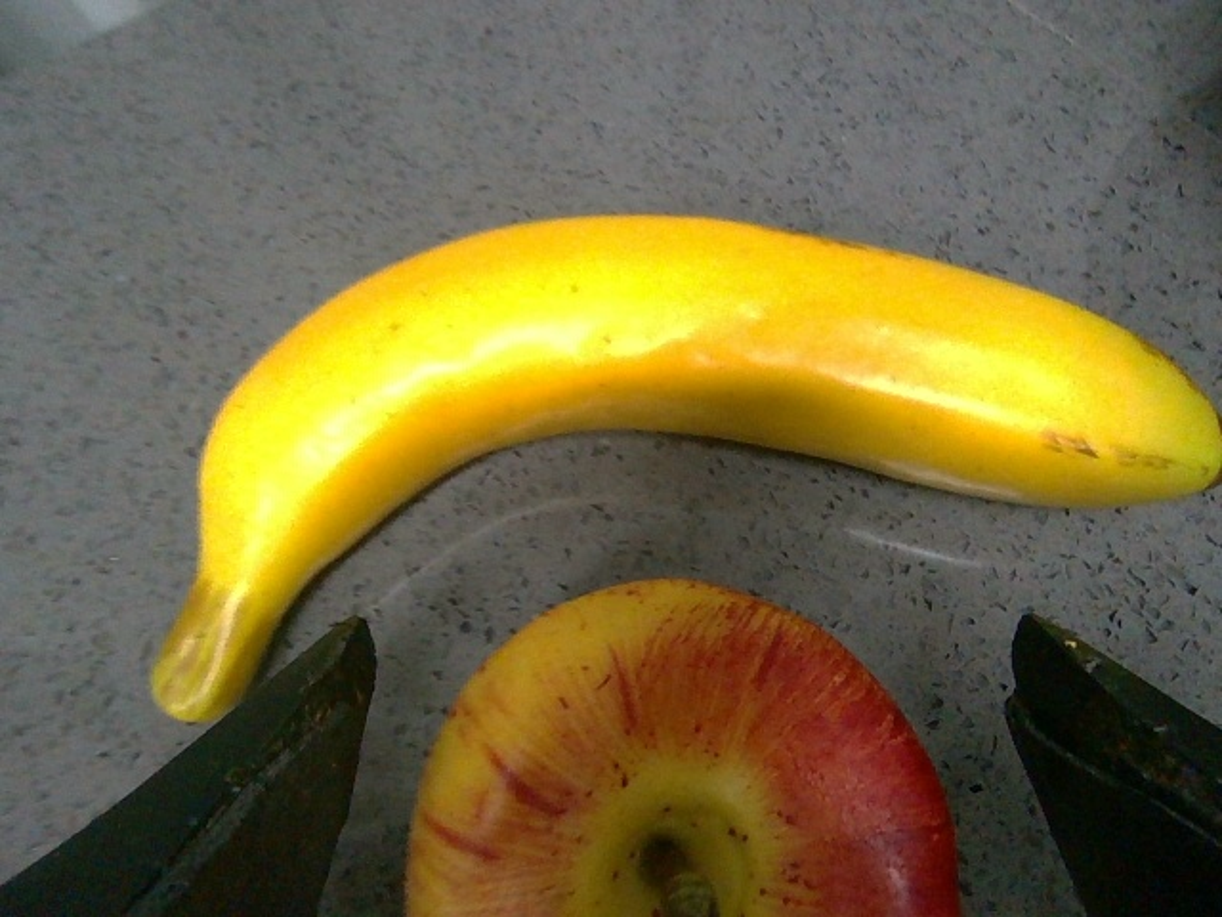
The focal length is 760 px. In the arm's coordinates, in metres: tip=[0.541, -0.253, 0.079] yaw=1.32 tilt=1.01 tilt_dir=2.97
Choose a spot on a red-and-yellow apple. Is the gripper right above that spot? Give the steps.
Red-and-yellow apple: pixel (688, 774)
Spot straight below the gripper: (677, 630)
Error right in the image ≈ 0.001 m
Error up in the image ≈ -0.019 m
Image right, in the arm's axes = (cos(yaw), sin(yaw)) = (cos(1.32), sin(1.32)) = (0.248, 0.969)
Image up, in the arm's axes = (-sin(yaw), cos(yaw)) = (-0.969, 0.248)
Move = error right × image right + error up × image up = 0.001 × (0.248, 0.969) + (-0.019) × (-0.969, 0.248) = (0.019, -0.004) m
Goal = tip + move = (0.541, -0.253) + (0.019, -0.004) = (0.560, -0.257) m
Distance to move = √(0.019² + (-0.004)²) = 0.019 m
Lined up (within 0.02 m)? 0.019 < 0.02, so yes
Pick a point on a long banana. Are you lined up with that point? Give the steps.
Long banana: pixel (669, 373)
Spot straight below the gripper: (677, 630)
Error right in the image ≈ -0.001 m
Error up in the image ≈ 0.050 m
Image right, in the arm's axes = (cos(yaw), sin(yaw)) = (cos(1.32), sin(1.32)) = (0.248, 0.969)
Image up, in the arm's axes = (-sin(yaw), cos(yaw)) = (-0.969, 0.248)
Move = error right × image right + error up × image up = -0.001 × (0.248, 0.969) + 0.050 × (-0.969, 0.248) = (-0.049, 0.011) m
Goal = tip + move = (0.541, -0.253) + (-0.049, 0.011) = (0.492, -0.242) m
Distance to move = √((-0.049)² + 0.011²) = 0.050 m
Lined up (within 0.02 m)? 0.050 ≥ 0.02, so no
